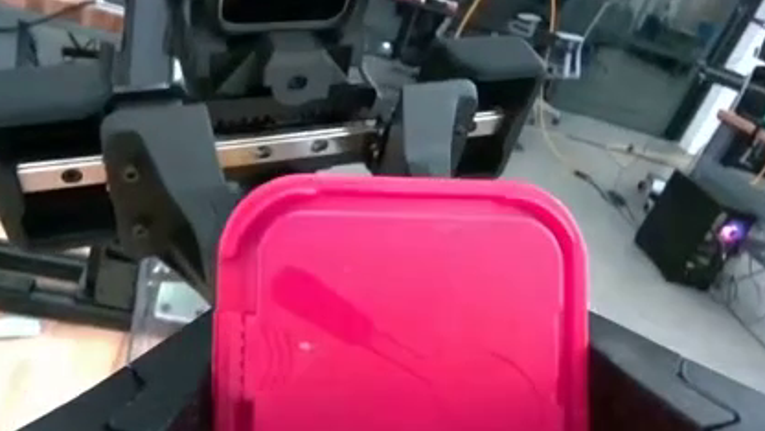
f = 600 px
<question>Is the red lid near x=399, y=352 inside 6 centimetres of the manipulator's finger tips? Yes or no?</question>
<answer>Yes</answer>
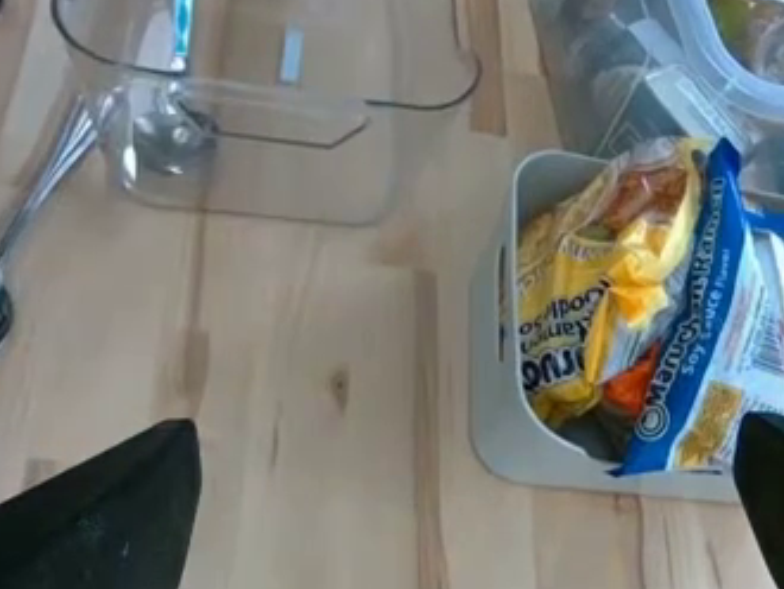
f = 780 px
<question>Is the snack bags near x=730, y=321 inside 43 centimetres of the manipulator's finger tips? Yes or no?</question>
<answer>Yes</answer>
